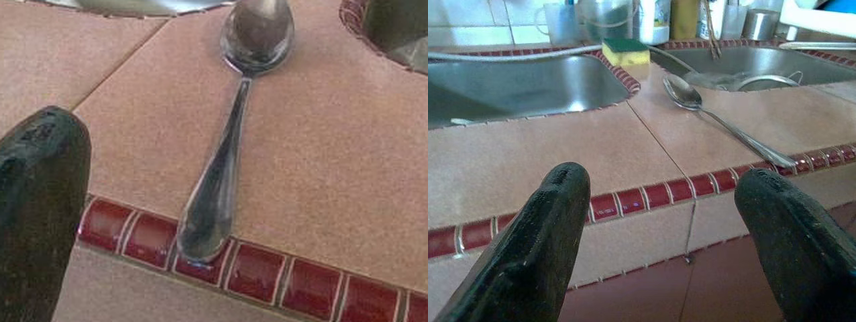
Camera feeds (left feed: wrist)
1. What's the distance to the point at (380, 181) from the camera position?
21.9 centimetres
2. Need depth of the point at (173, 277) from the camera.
18.8 centimetres
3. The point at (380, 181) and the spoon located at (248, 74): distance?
9.1 centimetres
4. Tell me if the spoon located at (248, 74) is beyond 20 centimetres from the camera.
Yes
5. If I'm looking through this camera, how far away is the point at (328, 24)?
33.2 centimetres
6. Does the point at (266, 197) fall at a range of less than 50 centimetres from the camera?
Yes
